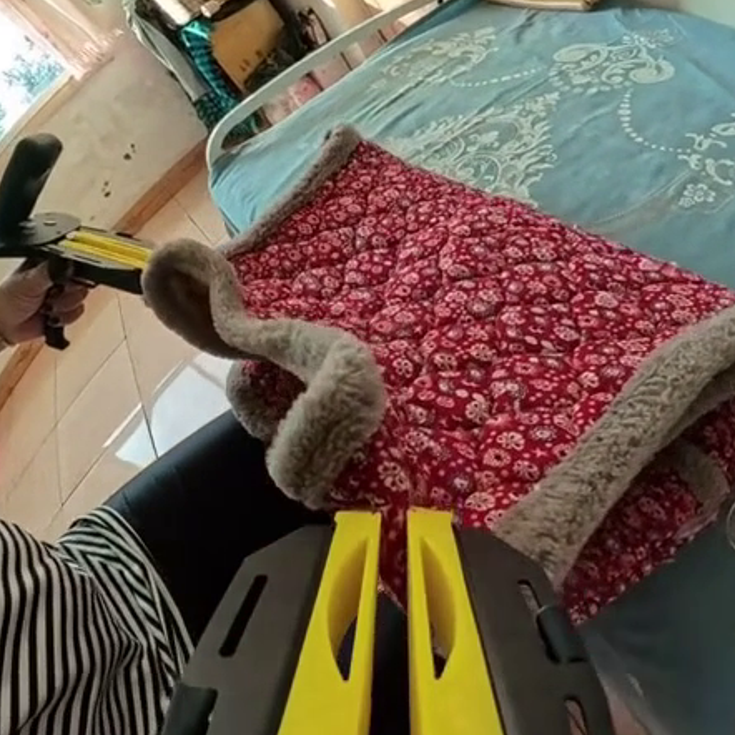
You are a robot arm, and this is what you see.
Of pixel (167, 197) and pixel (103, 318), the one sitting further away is pixel (167, 197).
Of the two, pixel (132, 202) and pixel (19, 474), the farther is pixel (132, 202).
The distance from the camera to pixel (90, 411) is 2.35 m.
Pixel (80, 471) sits 2.09 m from the camera.
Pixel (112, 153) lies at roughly 3.03 m from the camera.
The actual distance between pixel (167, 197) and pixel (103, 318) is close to 1.11 m.
